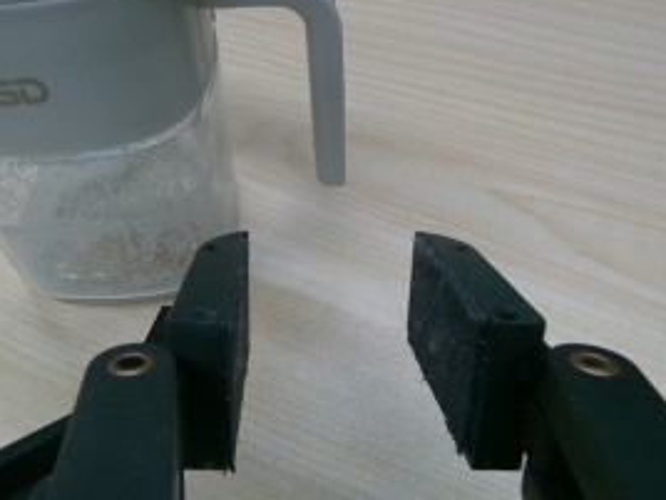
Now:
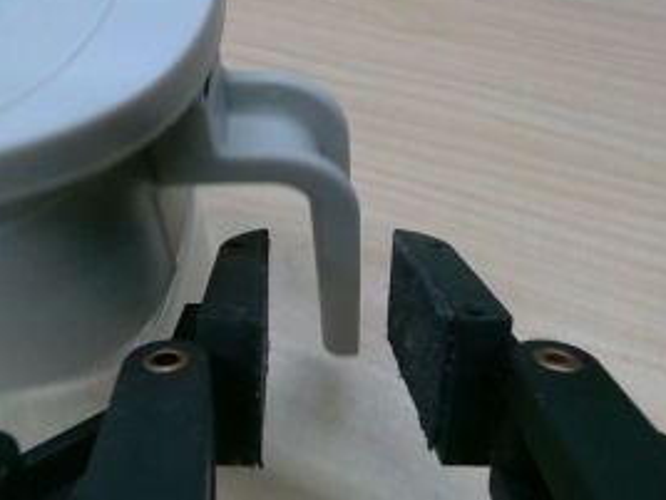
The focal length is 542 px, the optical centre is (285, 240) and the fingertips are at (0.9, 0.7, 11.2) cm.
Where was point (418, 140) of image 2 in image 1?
[398, 51]
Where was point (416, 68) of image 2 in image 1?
out of view
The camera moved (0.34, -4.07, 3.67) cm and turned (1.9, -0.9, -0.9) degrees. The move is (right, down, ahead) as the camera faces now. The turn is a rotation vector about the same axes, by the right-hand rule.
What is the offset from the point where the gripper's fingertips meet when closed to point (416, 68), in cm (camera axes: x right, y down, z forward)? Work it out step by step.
In image 1: out of view, so can't triangulate
Estimated depth ≈ 25.5 cm
Right of the camera = (x - centre x) · depth / focal length = (416 - 285) · 25.5 / 542 = 6.2 cm
Down from the camera = (y - centre y) · depth / focal length = (68 - 240) · 25.5 / 542 = -8.1 cm
Offset = (right, down, depth) - fingertips = (6.2, -8.1, 25.5) - (0.9, 0.7, 11.2) = (5.3, -8.8, 14.3) cm
Would the fingertips close on that exact spot? no
